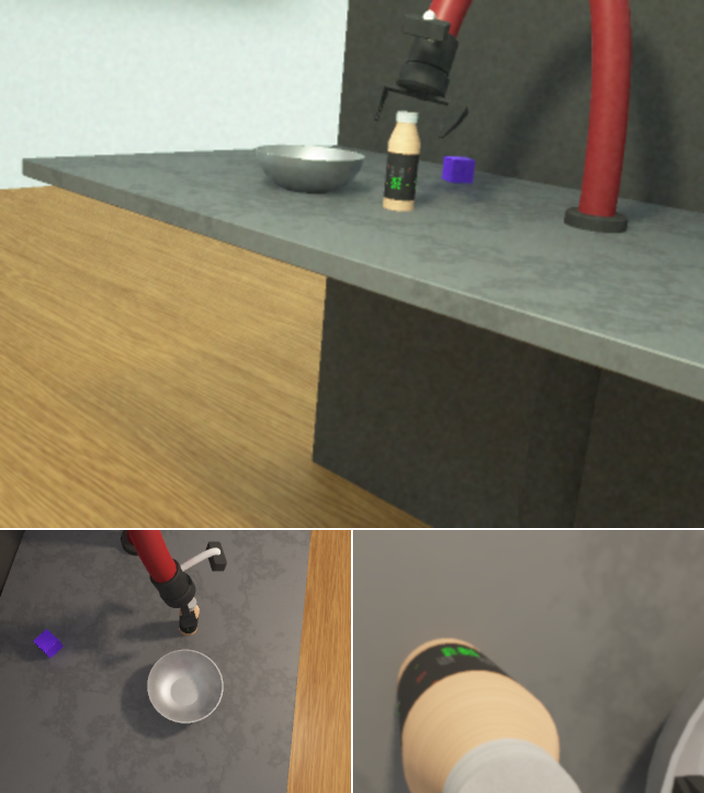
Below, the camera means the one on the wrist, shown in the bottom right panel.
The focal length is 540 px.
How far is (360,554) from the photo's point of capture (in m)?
0.227

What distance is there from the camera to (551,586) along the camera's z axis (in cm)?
25.1

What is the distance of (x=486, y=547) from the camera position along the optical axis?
0.241 m

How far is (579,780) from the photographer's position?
271mm

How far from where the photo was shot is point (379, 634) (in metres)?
0.234

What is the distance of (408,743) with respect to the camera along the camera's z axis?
5.72 inches
